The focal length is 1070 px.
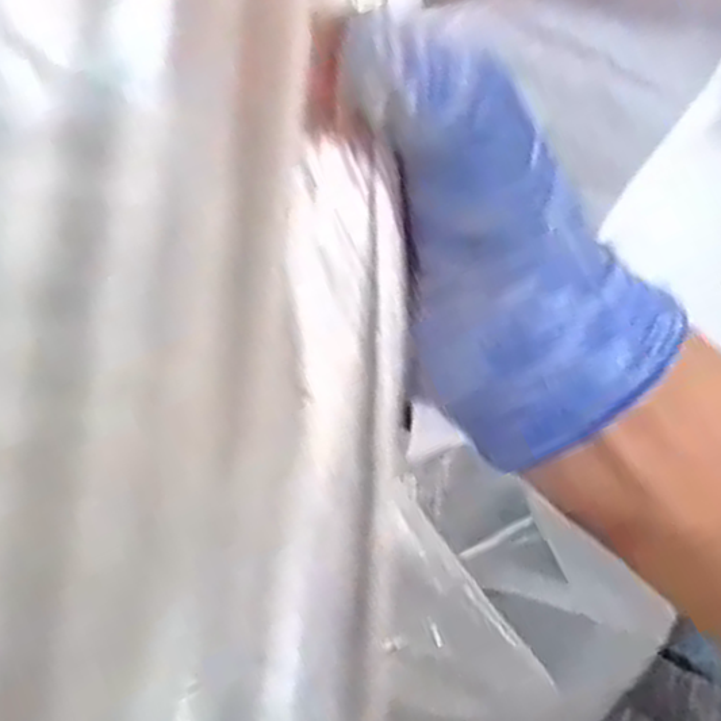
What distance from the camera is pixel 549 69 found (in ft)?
1.889

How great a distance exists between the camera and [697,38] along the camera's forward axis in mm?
576

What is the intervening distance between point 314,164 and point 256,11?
4.5 cm

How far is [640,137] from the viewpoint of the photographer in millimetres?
550

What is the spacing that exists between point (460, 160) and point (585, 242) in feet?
0.134

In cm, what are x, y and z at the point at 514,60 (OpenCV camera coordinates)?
(8.6, -16.7, 58.0)

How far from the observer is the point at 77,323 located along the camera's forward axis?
4.75 inches

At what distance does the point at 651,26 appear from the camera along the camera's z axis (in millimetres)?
583

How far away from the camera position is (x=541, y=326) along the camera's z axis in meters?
0.234

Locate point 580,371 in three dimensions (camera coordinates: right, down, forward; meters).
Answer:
(0.048, 0.002, 0.238)

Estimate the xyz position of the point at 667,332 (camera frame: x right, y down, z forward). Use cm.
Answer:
(7.0, -0.7, 24.7)

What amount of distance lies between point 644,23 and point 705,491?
40.5 centimetres

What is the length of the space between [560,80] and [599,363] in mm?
371

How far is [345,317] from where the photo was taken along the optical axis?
209 millimetres

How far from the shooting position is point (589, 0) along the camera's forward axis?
59.8 centimetres

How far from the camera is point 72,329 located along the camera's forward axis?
0.394ft

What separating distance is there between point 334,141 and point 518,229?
4.2 centimetres

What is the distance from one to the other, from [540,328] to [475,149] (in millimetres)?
46
